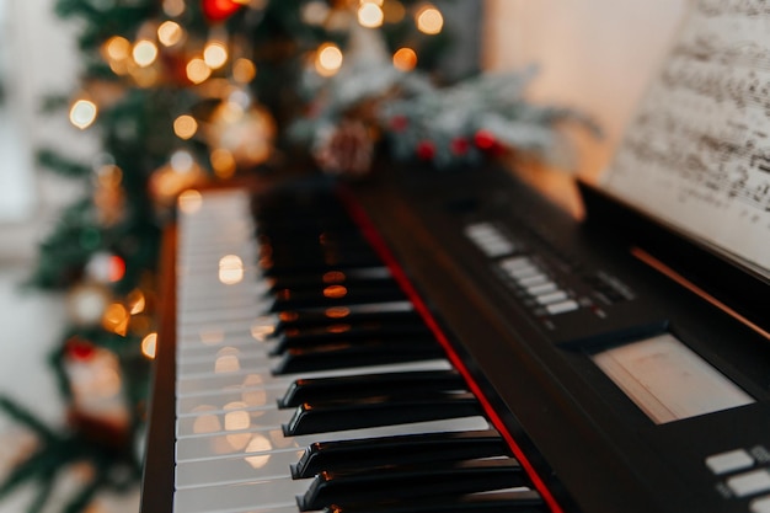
How much distance separates the camera from the row of buttons at (520, 268)?
Answer: 62.0 cm
Which has the larger depth value, the point at (300, 255) or the tree ornament at (96, 393)?
Answer: The tree ornament at (96, 393)
How far is the piano display screen from where the picture was taken?
Answer: 50.9 cm
i need the depth for the black piano key at (397, 452)
Answer: 49.2 cm
What distance is the point at (285, 287) from the camera at?
Answer: 64.6 cm
